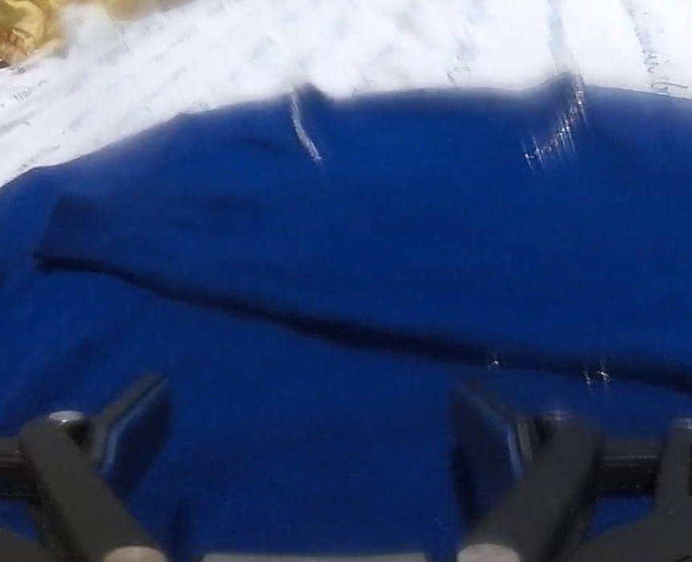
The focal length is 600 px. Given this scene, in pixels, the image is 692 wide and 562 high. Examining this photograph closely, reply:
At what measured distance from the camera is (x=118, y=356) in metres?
0.23

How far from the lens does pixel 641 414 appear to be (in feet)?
0.52

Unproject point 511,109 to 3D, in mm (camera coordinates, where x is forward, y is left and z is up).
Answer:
(307, -90, 91)

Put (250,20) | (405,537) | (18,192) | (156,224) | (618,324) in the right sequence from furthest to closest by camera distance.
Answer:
1. (250,20)
2. (18,192)
3. (156,224)
4. (618,324)
5. (405,537)

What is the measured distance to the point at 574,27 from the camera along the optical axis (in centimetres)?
40.3

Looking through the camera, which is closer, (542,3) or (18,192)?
(18,192)

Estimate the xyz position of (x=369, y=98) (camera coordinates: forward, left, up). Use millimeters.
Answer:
(358, -15, 111)

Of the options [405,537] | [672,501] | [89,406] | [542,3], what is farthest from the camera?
[542,3]

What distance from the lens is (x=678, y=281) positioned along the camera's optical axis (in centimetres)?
19.1

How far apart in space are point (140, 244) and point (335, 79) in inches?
8.09

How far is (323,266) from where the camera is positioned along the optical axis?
0.24 m

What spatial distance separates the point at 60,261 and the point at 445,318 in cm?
20.5

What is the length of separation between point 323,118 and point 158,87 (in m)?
0.22

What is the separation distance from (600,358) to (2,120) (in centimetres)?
56.0

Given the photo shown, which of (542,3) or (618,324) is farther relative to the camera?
(542,3)

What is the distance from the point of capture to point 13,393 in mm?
225

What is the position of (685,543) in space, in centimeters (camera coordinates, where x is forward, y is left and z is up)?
(5.6, -3.9, -3.0)

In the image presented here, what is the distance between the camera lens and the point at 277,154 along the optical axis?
33.4cm

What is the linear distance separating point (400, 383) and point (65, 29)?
70.3 cm

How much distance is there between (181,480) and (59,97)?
0.48 m

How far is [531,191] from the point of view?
0.25 meters

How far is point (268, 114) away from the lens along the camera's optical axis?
375 mm

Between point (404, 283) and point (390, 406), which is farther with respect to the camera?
point (404, 283)
